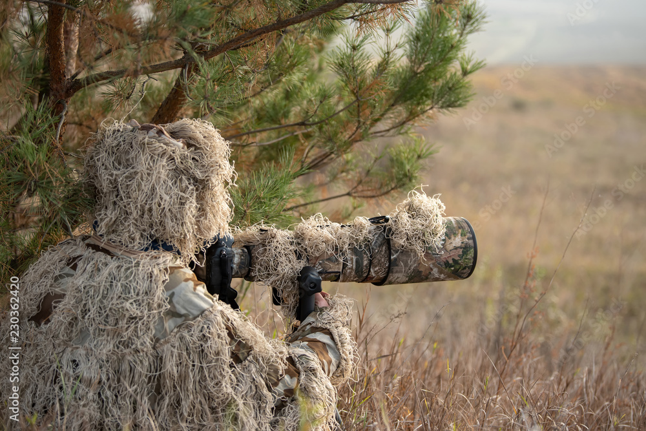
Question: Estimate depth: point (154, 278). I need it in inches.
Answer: Approximately 47.4 inches.

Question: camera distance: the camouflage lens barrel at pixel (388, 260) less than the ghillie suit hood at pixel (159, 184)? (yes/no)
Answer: No.

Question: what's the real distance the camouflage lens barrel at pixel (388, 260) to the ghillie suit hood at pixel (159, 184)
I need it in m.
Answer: Best guess: 0.513 meters.

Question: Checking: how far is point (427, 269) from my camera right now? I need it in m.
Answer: Depth: 1.459 meters.

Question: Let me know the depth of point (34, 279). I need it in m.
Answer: Point (34, 279) sits about 1.265 meters away.

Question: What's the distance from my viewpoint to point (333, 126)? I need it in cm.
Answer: 184.8 centimeters.

